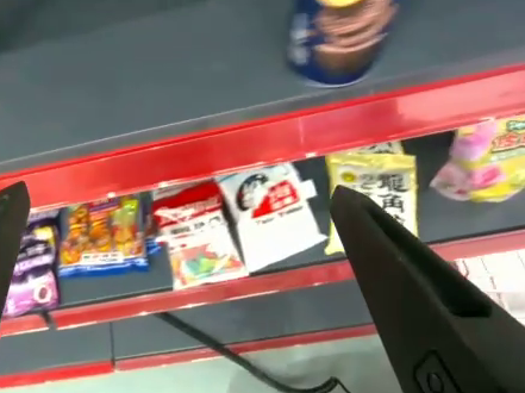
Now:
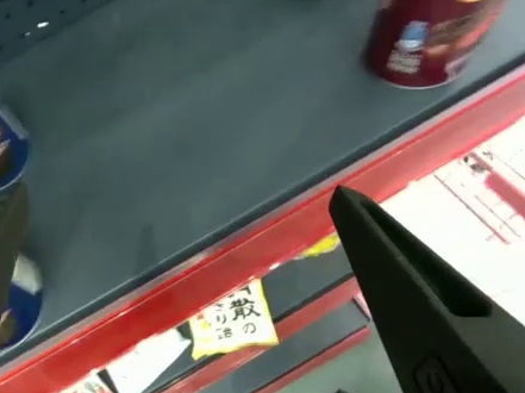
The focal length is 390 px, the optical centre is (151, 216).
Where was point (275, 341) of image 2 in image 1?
hidden
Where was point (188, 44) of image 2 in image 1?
out of view
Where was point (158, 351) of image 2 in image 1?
[294, 236]
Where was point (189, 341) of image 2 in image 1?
[327, 236]
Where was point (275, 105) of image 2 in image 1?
out of view
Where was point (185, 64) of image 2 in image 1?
out of view
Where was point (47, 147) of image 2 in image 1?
out of view
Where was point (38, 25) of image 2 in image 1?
out of view
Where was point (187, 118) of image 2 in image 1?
out of view
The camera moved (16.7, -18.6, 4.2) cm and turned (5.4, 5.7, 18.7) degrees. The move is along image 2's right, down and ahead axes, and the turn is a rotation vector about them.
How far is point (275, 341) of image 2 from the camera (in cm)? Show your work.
Same point in image 1: hidden, so can't triangulate
Depth by eye ≈ 58.6 cm
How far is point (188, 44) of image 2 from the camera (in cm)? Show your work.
Same point in image 1: out of view, so can't triangulate
Depth by eye ≈ 34.3 cm
